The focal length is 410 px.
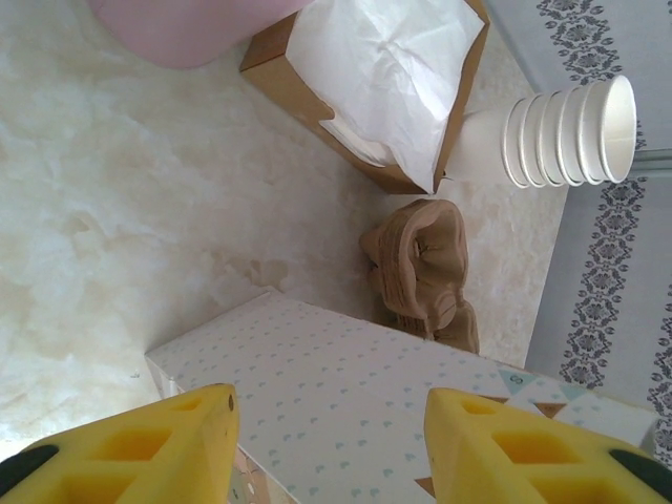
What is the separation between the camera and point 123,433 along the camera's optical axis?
0.071 m

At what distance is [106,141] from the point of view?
261 mm

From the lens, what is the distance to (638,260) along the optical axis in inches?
28.92

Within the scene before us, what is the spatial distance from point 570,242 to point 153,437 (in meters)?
0.918

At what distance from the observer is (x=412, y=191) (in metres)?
0.411

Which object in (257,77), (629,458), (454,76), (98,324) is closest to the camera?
(629,458)

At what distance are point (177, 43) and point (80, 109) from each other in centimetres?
7.2

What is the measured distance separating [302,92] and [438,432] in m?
0.272

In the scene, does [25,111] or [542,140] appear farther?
[542,140]

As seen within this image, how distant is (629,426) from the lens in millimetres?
148

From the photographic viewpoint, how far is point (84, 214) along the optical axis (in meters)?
0.257

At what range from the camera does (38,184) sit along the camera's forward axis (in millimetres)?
240

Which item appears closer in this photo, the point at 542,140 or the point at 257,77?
the point at 257,77

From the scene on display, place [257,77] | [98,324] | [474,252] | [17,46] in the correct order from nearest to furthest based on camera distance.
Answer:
1. [17,46]
2. [98,324]
3. [257,77]
4. [474,252]

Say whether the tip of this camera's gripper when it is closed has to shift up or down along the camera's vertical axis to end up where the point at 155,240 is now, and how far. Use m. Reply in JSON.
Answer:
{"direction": "up", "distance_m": 0.044}

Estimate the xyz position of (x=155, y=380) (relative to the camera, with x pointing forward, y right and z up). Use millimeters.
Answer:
(290, -122, -88)

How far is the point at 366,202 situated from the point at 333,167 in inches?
2.23

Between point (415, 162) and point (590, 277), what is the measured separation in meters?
0.595

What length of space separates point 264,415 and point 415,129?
29.3cm

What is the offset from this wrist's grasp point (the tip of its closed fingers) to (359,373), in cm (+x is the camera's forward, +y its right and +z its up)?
(11.8, 1.5, -2.6)

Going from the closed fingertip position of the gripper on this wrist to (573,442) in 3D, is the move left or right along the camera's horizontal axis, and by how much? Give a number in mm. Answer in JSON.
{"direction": "right", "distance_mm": 39}

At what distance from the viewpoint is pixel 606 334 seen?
0.730 metres

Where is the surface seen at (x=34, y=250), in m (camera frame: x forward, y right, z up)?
(0.242, -0.175, 0.003)

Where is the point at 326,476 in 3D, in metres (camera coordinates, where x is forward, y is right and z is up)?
(0.154, -0.001, -0.083)

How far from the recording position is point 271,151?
343mm

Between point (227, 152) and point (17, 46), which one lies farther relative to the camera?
point (227, 152)

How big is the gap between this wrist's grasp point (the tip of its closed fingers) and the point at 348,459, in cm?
8.0
